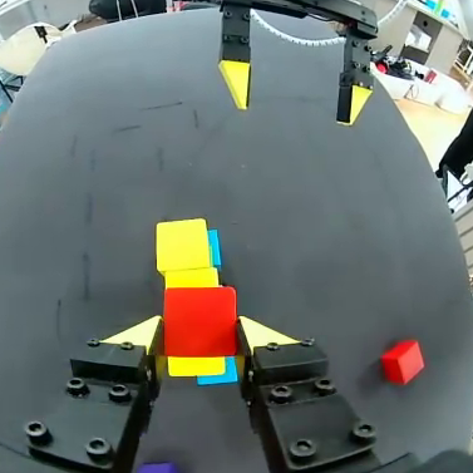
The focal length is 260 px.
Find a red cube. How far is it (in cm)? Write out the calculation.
Position in the image: (200, 319)
Edge pixels: (163, 324), (236, 321)
Size in the image = sqrt((236 - 163)^2 + (324 - 321)^2) = 73 px
True size: about 3.0 cm
Depth = focal length * true size / size in the image = 260 * 3.0 / 73 = 10.7 cm
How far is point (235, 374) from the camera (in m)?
0.171
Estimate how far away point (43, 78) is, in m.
0.406
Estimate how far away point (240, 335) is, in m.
0.095
